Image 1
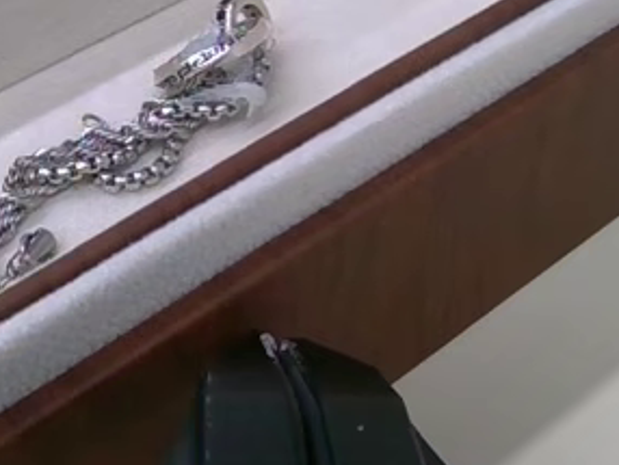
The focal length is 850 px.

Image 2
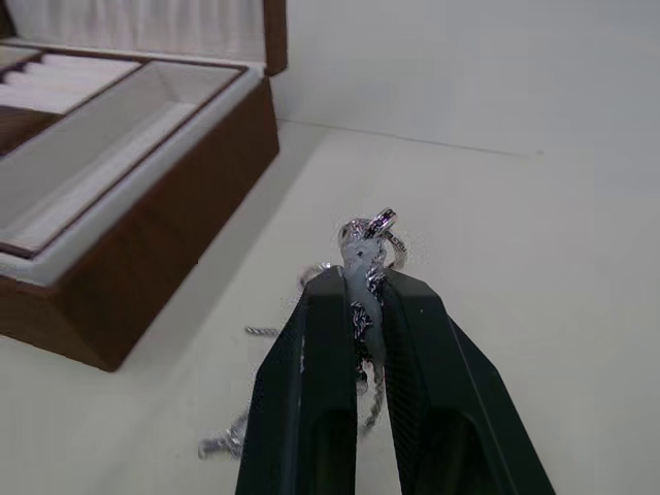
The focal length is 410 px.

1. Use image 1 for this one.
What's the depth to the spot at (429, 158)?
I'd estimate 107 millimeters.
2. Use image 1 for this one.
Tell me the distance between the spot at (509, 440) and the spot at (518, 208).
Around 37 millimeters, point to point.
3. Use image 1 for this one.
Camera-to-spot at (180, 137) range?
137 millimeters.
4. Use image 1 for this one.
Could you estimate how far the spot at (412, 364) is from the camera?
Around 143 millimeters.
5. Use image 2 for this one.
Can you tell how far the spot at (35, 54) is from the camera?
It's 251 millimeters away.
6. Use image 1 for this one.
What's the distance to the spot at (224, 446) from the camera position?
72 millimeters from the camera.
